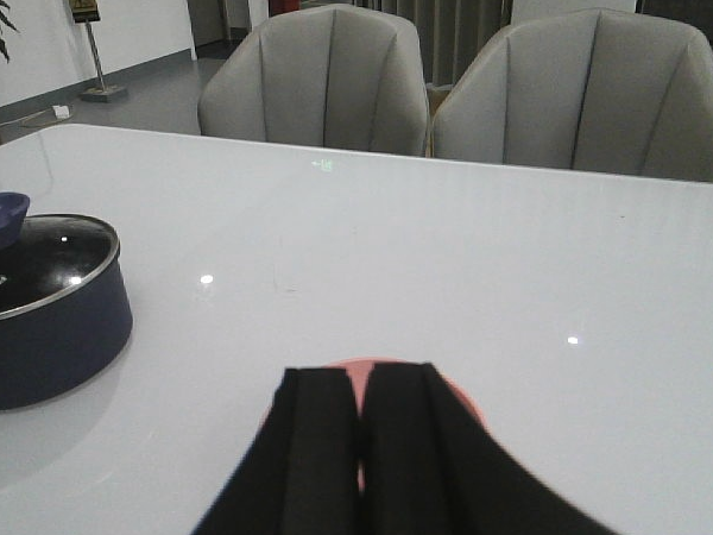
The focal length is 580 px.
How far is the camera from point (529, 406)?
1.413 ft

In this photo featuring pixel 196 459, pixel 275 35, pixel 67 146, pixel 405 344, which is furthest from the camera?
pixel 275 35

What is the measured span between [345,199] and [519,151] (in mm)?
463

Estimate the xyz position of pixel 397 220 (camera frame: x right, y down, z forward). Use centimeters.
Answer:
(4.9, -5.7, 69.8)

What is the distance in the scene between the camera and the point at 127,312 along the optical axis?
0.48 meters

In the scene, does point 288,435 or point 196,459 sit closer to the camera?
point 288,435

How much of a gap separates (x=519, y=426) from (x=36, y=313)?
1.131 feet

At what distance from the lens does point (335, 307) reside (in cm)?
54.7

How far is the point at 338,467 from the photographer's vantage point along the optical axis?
0.09m

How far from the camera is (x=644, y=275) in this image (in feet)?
1.88

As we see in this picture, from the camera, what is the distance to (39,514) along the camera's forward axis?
0.37 metres

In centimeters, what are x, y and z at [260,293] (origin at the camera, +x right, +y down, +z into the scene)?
(-9.4, 2.5, 57.4)

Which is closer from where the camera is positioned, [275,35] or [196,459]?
[196,459]

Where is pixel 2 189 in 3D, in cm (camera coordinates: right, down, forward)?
(-50.9, -11.2, 84.2)

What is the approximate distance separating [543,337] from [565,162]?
0.67 meters

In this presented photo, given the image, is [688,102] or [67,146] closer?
[688,102]

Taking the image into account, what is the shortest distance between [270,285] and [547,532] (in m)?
0.53

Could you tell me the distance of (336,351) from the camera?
1.615 ft

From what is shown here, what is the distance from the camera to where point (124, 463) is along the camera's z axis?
0.40 meters

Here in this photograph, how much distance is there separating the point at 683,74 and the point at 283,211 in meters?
0.68

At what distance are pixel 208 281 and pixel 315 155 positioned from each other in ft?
1.22

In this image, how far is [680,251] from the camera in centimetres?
60.9

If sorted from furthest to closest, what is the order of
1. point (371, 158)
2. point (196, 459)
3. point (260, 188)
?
point (371, 158) > point (260, 188) > point (196, 459)
